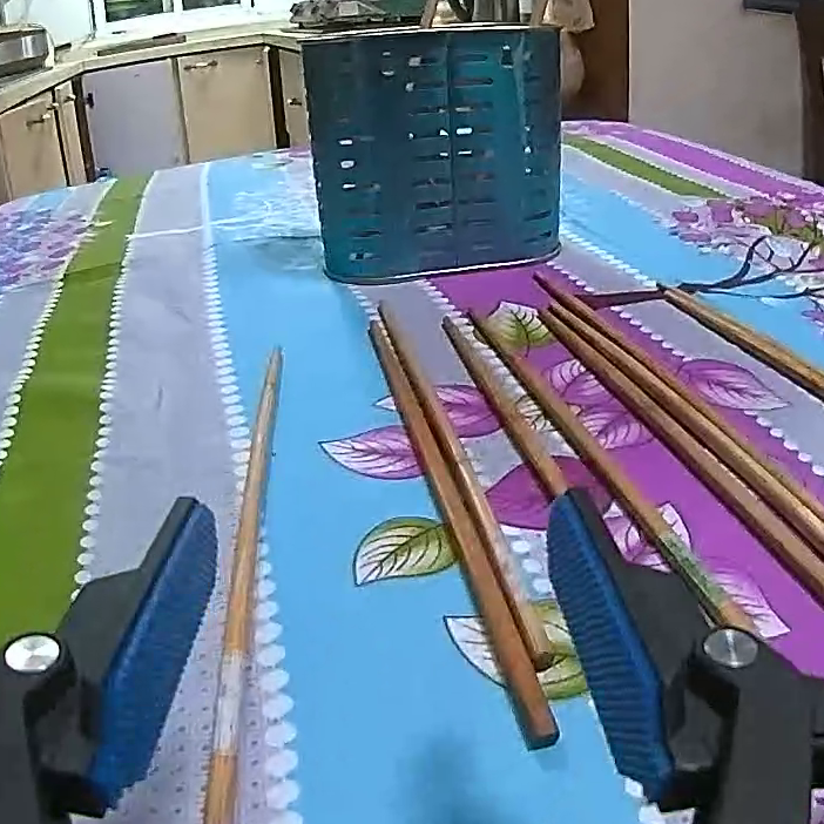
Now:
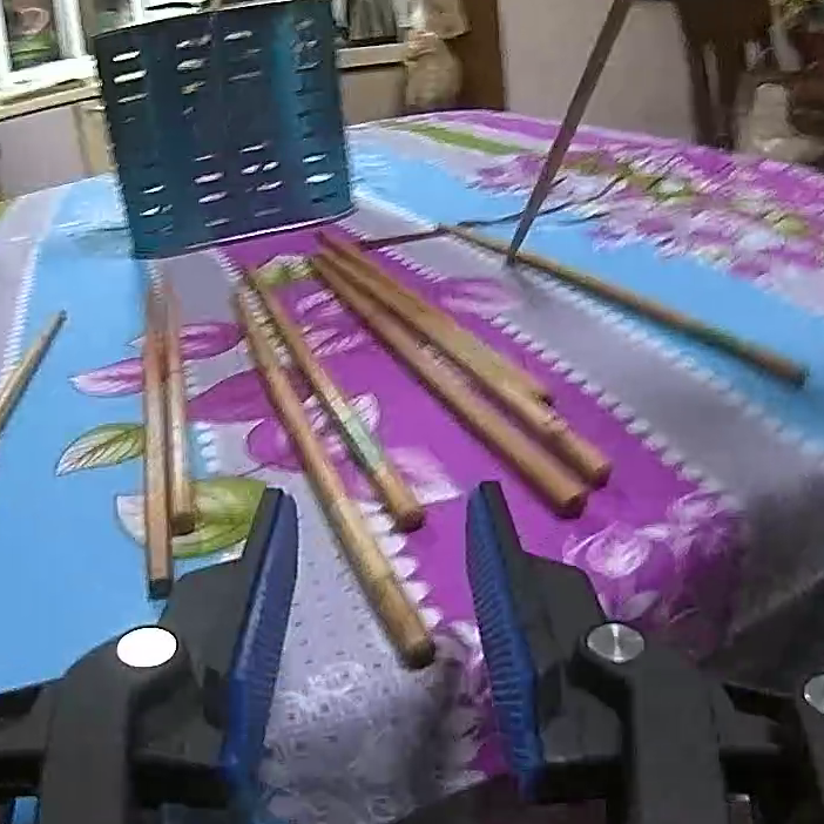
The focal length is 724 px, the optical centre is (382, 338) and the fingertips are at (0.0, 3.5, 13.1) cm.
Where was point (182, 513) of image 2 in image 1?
[542, 652]
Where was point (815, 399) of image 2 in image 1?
out of view
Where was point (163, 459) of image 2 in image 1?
[497, 581]
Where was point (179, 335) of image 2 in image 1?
[438, 402]
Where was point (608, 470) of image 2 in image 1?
out of view
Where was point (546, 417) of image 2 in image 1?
out of view
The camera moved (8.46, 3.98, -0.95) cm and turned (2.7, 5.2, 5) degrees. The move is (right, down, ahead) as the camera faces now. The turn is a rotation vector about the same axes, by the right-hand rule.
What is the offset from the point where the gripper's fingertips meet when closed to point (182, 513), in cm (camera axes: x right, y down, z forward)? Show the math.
Same point in image 1: (542, 652)
Lens distortion: too large to triangulate
Depth by eye ≈ 17.7 cm
Right of the camera ≈ -5.1 cm
Down from the camera ≈ 4.5 cm
Offset = (right, down, depth) - fingertips = (-5.1, 4.5, 17.7) - (0.0, 3.5, 13.1) = (-5.1, 1.0, 4.6) cm
Would closing now pinch that exact spot? no
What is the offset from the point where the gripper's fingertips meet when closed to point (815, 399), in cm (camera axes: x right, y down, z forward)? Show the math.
Same point in image 1: out of view, so can't triangulate
Depth by eye ≈ 19.7 cm
Right of the camera ≈ 13.6 cm
Down from the camera ≈ 1.9 cm
Offset = (right, down, depth) - fingertips = (13.6, 1.9, 19.7) - (0.0, 3.5, 13.1) = (13.6, -1.6, 6.6) cm
Would closing now pinch that exact spot? no
